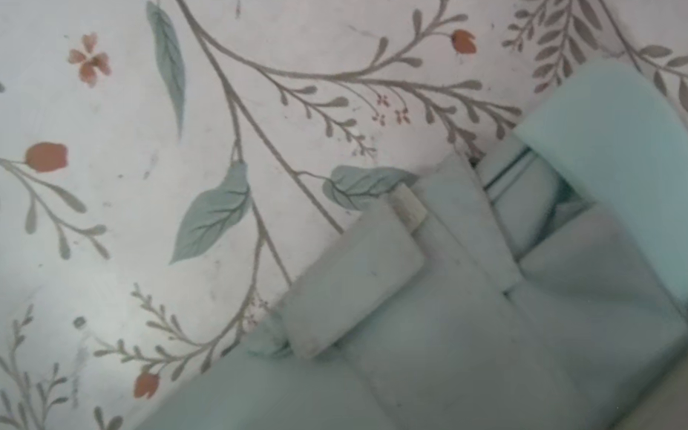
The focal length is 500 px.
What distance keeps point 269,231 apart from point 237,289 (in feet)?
0.054

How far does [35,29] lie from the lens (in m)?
0.129

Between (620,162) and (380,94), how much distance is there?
5.6 cm

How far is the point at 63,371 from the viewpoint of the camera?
0.450 ft

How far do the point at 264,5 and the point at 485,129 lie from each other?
2.35 inches

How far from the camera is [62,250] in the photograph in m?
0.134

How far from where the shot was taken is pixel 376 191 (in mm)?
123

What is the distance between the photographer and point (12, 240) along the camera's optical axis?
0.135 m

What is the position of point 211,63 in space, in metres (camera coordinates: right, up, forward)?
(-0.031, 0.034, 0.125)

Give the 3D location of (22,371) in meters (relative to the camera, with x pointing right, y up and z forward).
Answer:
(-0.083, -0.038, 0.138)

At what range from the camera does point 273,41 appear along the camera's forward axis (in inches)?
4.82

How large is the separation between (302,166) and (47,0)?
2.80 inches

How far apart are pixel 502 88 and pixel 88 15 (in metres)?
0.101

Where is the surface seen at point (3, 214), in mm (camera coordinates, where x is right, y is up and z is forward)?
(-85, 0, 134)

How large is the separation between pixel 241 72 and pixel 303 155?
0.024 m

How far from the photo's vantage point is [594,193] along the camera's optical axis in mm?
92

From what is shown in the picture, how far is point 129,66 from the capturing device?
5.00 inches

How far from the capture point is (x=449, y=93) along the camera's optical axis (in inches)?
4.69
